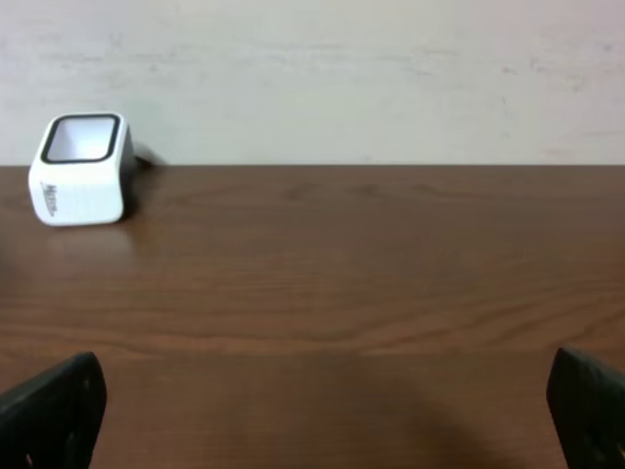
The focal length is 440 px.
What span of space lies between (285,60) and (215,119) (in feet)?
0.384

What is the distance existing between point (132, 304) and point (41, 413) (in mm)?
306

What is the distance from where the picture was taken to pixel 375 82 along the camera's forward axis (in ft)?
1.812

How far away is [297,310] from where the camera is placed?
357mm

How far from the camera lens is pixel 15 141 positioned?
58.1 centimetres

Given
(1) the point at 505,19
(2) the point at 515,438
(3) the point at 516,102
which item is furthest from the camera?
(3) the point at 516,102

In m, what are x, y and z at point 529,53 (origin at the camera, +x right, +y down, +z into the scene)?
(0.269, -0.224, 0.539)

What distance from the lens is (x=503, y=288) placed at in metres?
0.380

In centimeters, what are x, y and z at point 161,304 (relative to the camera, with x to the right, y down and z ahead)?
(-12.3, 5.7, 36.2)

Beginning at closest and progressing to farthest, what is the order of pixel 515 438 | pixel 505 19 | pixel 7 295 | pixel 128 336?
1. pixel 515 438
2. pixel 128 336
3. pixel 7 295
4. pixel 505 19

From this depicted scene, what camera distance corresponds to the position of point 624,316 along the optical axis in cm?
35.1

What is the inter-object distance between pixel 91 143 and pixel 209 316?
25.6 cm

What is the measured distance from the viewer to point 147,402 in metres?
0.281

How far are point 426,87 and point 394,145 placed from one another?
84 millimetres

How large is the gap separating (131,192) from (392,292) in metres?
0.342

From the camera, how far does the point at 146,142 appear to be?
1.924 feet

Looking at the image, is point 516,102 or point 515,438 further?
point 516,102

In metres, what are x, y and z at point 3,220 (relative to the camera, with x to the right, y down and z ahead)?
(-0.331, -0.015, 0.475)

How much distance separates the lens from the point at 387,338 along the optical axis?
1.078 ft

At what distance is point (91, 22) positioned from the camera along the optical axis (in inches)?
20.11

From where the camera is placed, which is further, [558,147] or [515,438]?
[558,147]

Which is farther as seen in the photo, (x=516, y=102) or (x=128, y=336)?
(x=516, y=102)

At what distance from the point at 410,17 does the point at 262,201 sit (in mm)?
279
